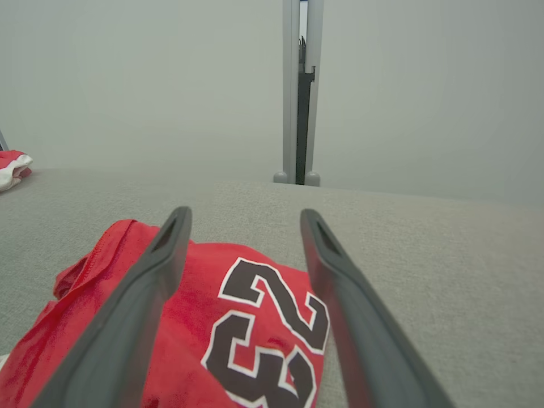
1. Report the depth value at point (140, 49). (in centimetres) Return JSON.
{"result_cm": 70.3}
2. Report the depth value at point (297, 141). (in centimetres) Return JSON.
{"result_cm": 75.9}
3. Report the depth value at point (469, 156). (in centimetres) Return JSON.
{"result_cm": 66.4}
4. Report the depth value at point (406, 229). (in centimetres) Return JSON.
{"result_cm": 30.9}
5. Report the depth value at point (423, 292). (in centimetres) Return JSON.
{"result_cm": 22.6}
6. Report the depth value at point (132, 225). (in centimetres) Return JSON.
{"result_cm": 24.2}
